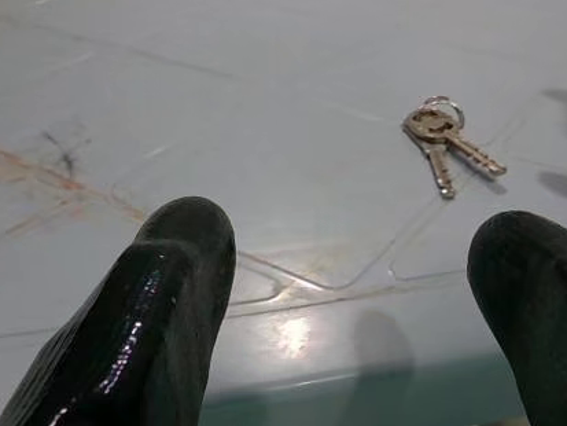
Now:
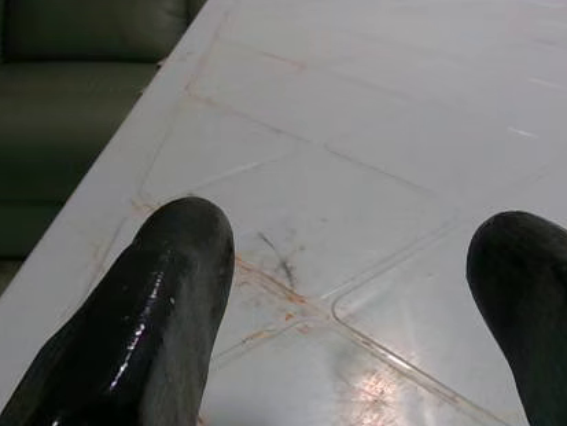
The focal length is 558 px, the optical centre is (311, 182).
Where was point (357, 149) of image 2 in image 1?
[165, 47]
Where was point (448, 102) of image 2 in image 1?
out of view
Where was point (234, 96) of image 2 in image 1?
[37, 11]
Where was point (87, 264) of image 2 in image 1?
out of view
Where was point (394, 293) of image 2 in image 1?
[178, 169]
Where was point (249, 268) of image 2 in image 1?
[27, 165]
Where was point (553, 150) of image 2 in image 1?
[365, 31]
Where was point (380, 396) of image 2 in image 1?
hidden
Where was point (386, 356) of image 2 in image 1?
hidden
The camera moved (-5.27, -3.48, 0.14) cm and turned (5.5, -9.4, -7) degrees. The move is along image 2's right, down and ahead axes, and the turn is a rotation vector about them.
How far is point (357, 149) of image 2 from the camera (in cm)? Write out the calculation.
In image 1: (165, 47)
Lens distortion: small
Corrected for the turn = (165, 47) rotated by (-5.5, 9.4, 7) degrees = (275, 95)
Disparity in x = 275 − 357 = -82 px
Pixels from centre = 275 − 311 = -36 px
Depth = (focal length × move right − pixels from centre × move ahead) / disparity = (558 × (-5.27) − (-36) × 0.14) / (-82) = (-2940.66 − (-5.04)) / (-82) = -2935.62 / (-82) = 35.8 cm
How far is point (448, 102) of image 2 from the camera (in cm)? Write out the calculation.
In image 1: out of view, so can't triangulate
Depth ≈ 42.7 cm
